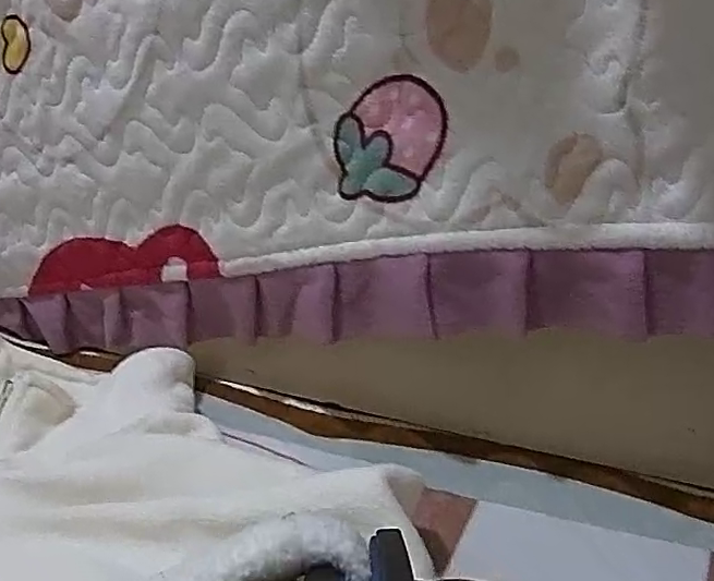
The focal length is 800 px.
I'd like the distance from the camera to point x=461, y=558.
0.418 meters
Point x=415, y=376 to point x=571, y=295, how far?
0.121 meters
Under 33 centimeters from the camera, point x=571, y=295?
No
